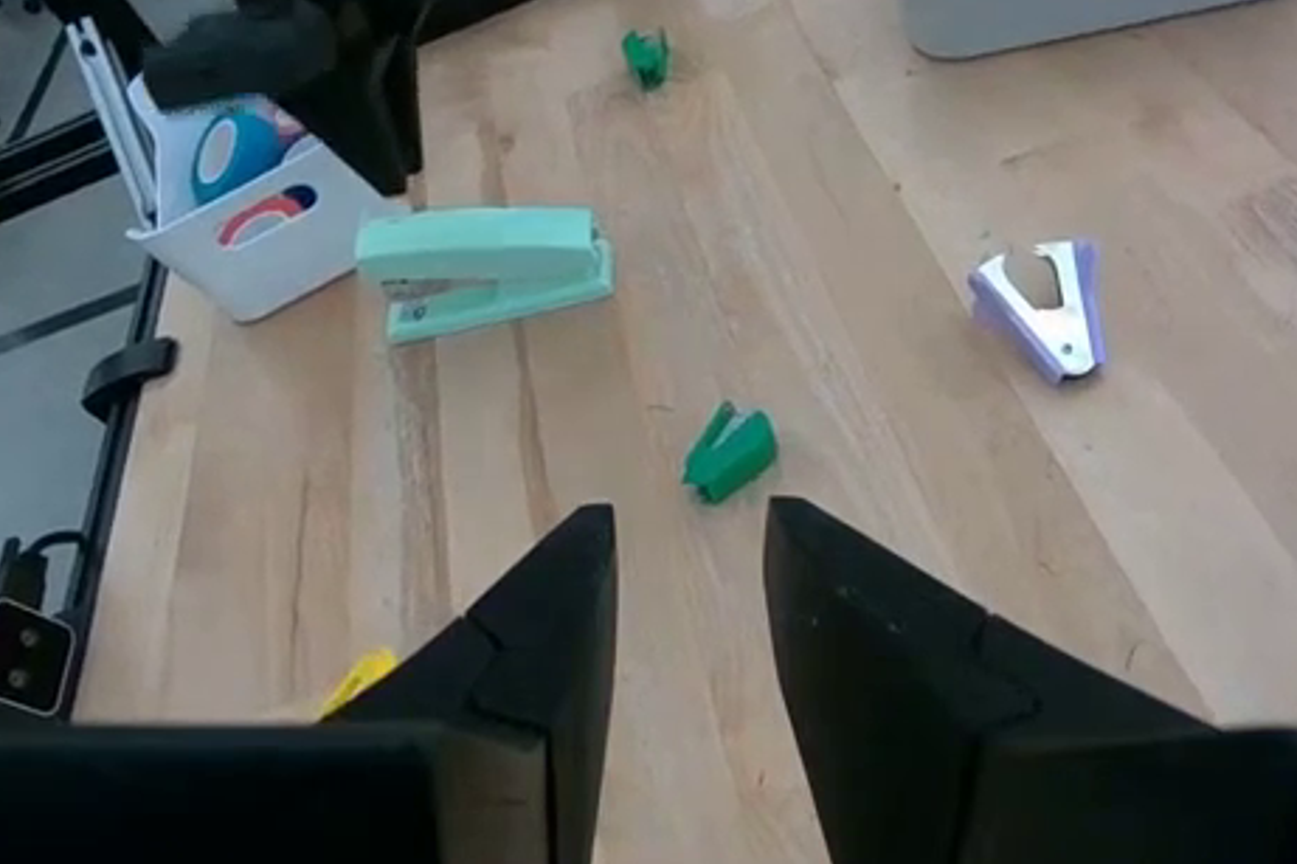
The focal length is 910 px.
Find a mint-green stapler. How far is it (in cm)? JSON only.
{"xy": [488, 268], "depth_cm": 42.7}
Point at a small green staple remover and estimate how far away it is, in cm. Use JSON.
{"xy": [732, 448], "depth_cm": 34.9}
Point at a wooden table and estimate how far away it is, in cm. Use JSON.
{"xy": [1270, 516], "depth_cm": 28.7}
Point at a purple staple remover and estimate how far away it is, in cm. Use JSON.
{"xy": [1042, 322], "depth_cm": 33.9}
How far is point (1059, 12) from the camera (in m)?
0.43
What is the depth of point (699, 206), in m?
0.46
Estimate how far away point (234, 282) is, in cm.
49.8
